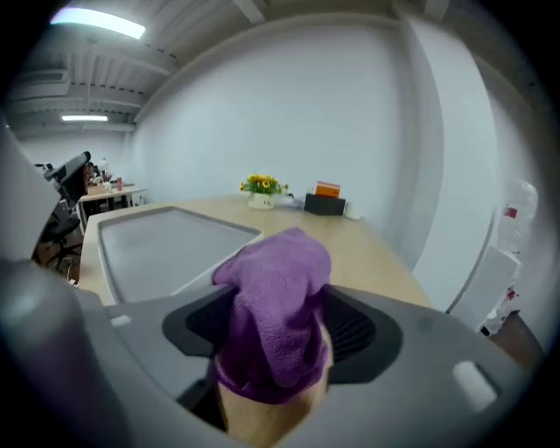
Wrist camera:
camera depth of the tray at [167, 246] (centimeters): 19.4
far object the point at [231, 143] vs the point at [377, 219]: point at [231, 143]
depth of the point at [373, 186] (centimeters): 71.9
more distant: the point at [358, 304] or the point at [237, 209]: point at [237, 209]
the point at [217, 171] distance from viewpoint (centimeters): 116.4
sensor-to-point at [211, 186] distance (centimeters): 124.3
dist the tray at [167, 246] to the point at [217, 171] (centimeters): 117.6
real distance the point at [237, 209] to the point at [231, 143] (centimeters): 83.0
